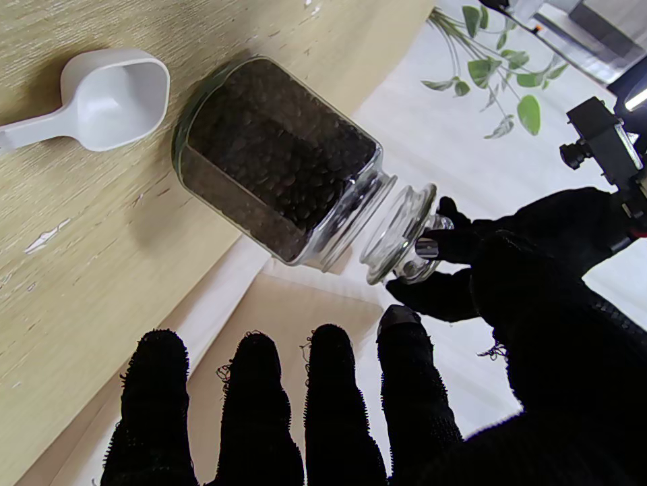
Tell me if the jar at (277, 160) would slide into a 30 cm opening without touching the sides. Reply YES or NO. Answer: YES
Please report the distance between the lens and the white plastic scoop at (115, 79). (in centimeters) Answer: Close to 15.6 cm.
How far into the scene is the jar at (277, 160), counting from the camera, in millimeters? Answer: 239 mm.
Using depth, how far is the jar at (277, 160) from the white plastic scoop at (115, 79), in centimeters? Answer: About 10.1 cm.
